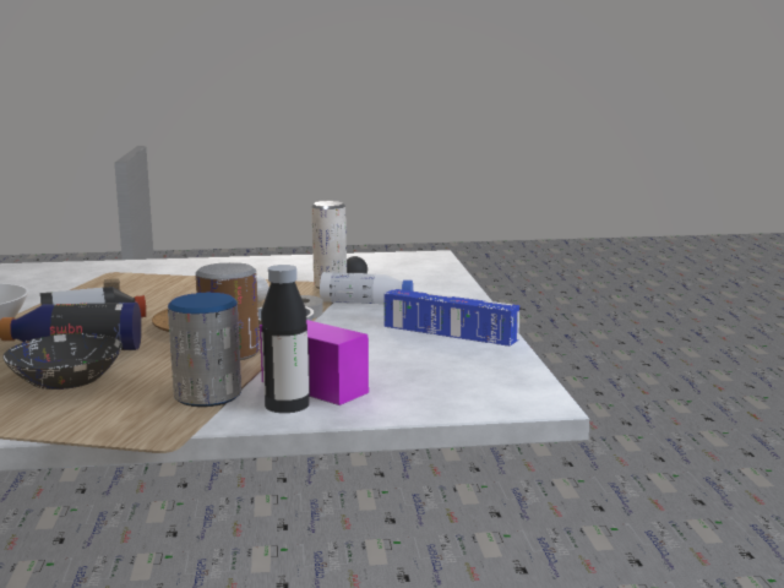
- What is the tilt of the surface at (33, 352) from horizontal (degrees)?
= 54
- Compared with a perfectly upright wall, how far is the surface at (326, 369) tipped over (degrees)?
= 0
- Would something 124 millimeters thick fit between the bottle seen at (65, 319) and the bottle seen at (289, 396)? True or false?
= true
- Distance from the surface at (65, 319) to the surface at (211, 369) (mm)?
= 276
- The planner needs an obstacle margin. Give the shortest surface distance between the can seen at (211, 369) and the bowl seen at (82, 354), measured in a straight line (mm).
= 85
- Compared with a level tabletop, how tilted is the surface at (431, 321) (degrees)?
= 90
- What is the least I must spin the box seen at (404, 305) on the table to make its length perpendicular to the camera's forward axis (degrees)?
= 29
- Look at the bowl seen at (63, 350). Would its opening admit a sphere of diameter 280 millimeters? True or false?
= false
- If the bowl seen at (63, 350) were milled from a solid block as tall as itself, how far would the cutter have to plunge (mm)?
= 26
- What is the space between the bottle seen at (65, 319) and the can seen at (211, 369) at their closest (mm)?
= 147
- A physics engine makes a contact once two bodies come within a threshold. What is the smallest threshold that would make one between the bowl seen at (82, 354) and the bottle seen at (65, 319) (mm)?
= 10
